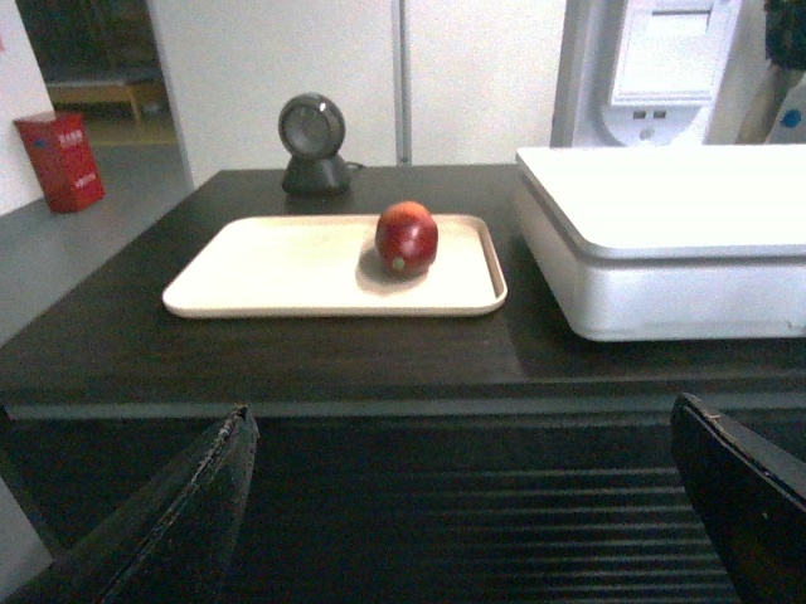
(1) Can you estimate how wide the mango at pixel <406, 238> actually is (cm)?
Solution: Roughly 5.8 cm.
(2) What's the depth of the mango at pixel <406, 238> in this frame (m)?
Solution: Roughly 0.463 m.
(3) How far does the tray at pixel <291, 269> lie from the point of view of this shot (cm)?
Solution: Roughly 51.3 cm.
